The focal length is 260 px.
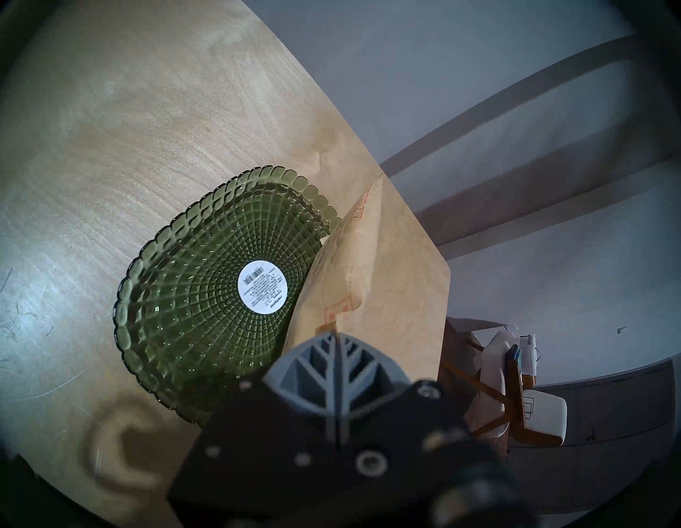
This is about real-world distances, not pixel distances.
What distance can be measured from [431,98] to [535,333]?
85.22 inches

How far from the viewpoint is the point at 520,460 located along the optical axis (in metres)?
2.166

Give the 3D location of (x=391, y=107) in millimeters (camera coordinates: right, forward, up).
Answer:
(257, 1155, 729)

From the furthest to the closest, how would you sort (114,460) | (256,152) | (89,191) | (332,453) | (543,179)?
(543,179), (256,152), (89,191), (114,460), (332,453)

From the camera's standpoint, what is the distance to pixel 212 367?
0.542 ft

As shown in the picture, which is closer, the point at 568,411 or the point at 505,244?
the point at 505,244

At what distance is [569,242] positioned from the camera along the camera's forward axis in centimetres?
127.5

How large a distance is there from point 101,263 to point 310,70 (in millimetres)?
1510

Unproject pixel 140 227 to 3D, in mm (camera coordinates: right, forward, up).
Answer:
(-132, 159, 24)

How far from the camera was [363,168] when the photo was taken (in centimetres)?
37.6

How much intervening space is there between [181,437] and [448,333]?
2.168m

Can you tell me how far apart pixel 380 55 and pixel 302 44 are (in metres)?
0.458

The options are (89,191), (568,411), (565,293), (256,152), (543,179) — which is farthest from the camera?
(568,411)

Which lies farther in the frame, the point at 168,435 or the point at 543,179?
the point at 543,179

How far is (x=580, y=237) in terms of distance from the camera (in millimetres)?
1229

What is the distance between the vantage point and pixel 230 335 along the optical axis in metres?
0.181

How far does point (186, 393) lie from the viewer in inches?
5.79

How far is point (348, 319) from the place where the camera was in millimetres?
131

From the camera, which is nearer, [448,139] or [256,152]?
[256,152]

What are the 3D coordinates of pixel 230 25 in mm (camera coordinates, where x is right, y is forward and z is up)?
(-131, 263, 293)

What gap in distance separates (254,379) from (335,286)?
7.2 centimetres

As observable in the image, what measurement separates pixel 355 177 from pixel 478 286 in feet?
5.559

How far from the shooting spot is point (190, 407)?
0.475 feet
